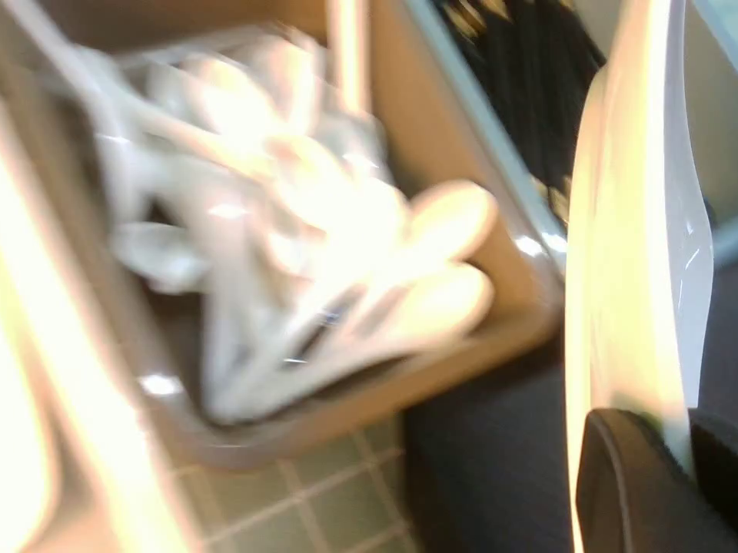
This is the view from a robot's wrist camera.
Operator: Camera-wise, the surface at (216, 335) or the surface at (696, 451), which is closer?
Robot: The surface at (696, 451)
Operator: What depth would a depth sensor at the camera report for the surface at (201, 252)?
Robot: 14.5 in
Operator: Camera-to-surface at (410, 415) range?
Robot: 16.7 in
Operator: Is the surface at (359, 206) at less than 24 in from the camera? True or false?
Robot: True
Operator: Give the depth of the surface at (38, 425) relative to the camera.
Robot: 12.4 in
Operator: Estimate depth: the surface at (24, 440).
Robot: 12.3 in
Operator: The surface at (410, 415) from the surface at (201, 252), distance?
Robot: 6.3 in
